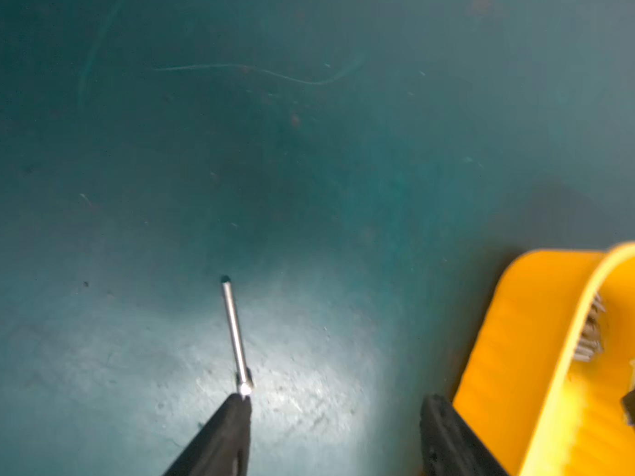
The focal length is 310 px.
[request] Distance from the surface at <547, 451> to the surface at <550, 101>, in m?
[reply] 0.257
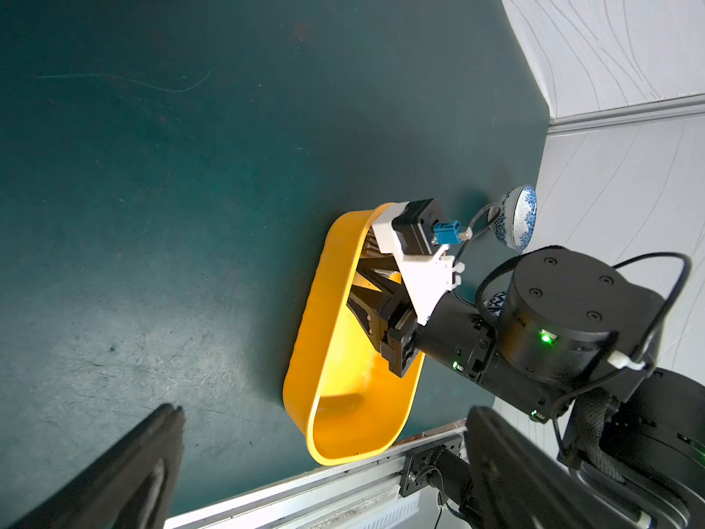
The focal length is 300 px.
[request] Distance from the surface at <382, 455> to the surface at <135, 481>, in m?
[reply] 0.448
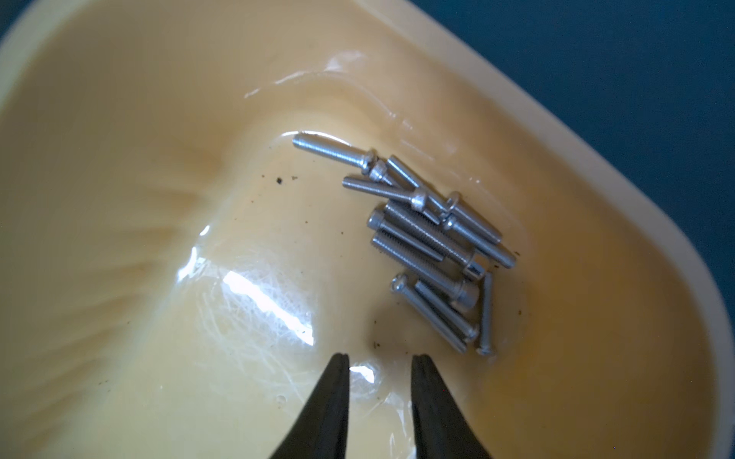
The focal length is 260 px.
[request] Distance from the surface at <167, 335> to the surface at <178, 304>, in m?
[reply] 0.014
